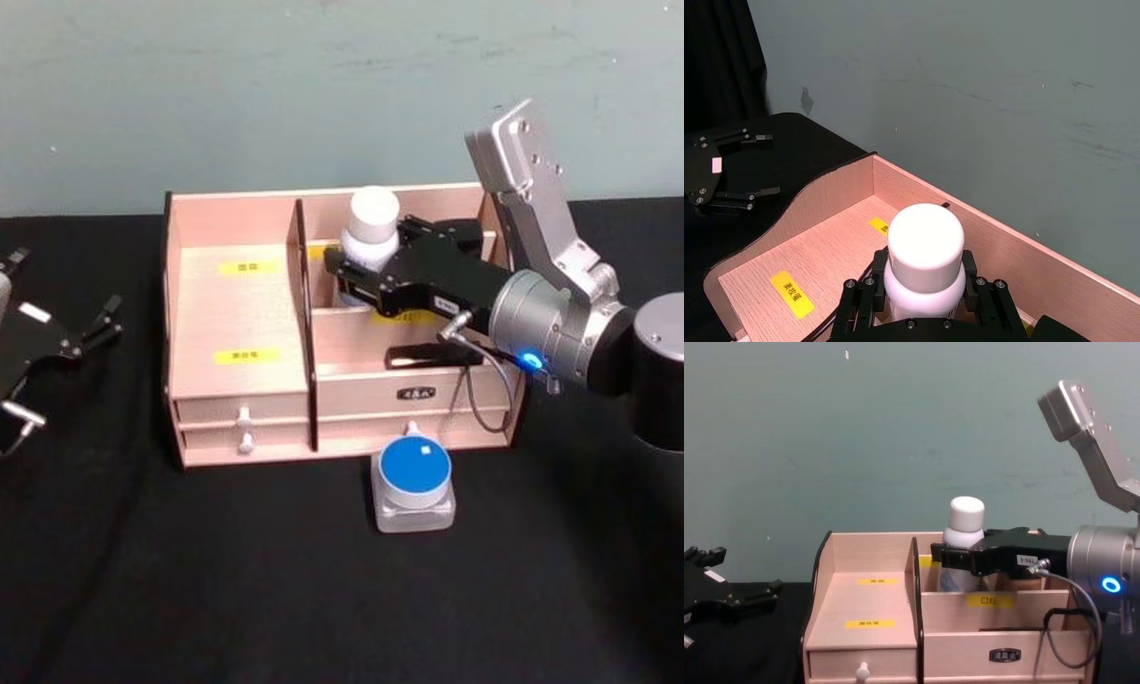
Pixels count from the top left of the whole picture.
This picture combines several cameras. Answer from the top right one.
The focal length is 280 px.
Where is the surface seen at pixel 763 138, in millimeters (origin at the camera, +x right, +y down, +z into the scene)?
(-170, -39, 323)

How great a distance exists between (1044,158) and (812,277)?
291mm

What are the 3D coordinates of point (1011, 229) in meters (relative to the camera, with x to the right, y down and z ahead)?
(0.080, 0.046, 0.221)

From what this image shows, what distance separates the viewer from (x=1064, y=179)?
13.29 inches

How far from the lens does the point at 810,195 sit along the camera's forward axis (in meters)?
0.27

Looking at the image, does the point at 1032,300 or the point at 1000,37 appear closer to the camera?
the point at 1032,300

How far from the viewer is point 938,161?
477 mm

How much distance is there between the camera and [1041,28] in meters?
0.30

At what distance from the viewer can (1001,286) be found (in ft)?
0.44

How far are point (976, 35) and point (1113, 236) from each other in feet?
0.95

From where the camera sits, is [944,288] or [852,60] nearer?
[944,288]

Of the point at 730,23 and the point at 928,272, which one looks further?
the point at 730,23

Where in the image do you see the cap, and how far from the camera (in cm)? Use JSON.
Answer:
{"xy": [925, 242], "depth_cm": 11.9}

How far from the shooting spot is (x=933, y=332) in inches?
3.89

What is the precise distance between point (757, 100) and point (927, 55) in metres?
0.68

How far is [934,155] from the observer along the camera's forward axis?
1.559 ft

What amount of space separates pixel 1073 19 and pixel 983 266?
0.26 meters

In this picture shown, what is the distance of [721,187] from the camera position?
0.904ft
